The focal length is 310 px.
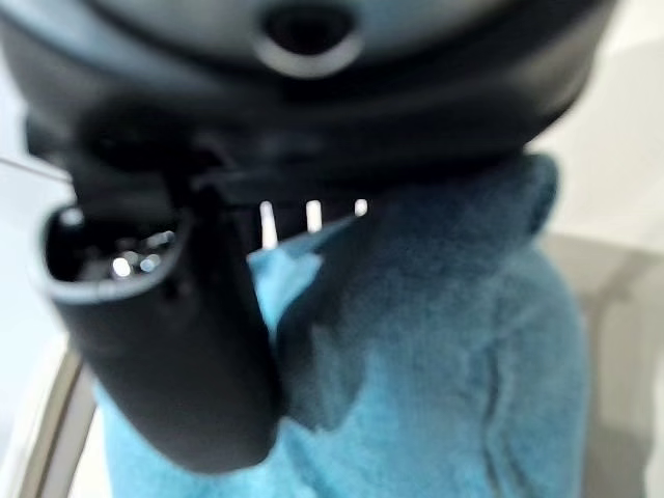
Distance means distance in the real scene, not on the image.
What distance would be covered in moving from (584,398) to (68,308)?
145 mm

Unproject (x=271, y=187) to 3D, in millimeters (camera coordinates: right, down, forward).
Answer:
(-14, -17, 71)

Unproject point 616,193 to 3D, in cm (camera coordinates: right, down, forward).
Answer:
(13.3, -3.1, 14.5)

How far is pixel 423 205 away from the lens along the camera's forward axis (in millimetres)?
76

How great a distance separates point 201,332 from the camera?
6.7 centimetres

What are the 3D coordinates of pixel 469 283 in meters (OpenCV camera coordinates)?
(0.036, 0.006, 0.081)

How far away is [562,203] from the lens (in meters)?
0.165

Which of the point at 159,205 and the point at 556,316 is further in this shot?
the point at 556,316

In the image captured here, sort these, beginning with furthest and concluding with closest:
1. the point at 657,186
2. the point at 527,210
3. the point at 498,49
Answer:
1. the point at 657,186
2. the point at 527,210
3. the point at 498,49

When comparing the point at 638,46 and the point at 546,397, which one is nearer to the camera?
the point at 546,397

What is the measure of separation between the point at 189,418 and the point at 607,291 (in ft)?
0.587

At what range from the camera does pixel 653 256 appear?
0.132 meters

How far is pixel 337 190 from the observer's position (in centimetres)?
7.3

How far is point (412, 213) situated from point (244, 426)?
7.0cm

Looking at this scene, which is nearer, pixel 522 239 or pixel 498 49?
pixel 498 49

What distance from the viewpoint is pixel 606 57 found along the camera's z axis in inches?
6.13

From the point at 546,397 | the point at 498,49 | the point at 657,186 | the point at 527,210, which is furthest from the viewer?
the point at 657,186

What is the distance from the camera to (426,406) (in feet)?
0.289

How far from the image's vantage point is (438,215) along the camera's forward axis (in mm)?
76

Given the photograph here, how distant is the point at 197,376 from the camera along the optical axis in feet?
0.235

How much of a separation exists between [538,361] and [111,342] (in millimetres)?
114

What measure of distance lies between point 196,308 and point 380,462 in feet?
0.225

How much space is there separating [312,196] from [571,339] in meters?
0.096
